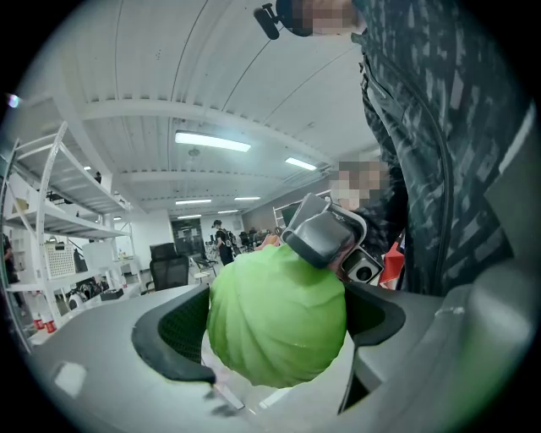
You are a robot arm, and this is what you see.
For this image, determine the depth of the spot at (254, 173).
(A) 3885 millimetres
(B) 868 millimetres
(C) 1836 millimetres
A

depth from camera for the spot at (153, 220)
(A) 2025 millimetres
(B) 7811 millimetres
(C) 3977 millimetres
C

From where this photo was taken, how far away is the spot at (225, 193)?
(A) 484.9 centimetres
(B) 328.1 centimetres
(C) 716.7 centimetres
A

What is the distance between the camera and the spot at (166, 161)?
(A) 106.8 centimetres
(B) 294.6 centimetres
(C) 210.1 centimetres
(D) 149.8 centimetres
C

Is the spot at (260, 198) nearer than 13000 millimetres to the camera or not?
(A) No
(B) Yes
B

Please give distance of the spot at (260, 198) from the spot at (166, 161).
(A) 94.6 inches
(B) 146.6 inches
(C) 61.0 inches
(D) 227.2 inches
B

